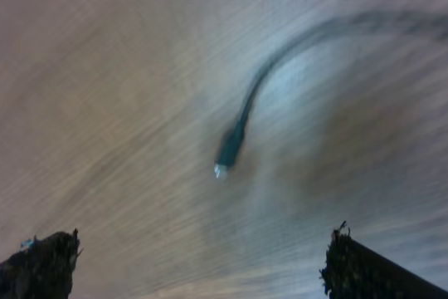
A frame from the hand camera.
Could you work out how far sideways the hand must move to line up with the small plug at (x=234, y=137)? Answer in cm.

1.9 to the right

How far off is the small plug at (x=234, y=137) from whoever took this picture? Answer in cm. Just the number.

17.6

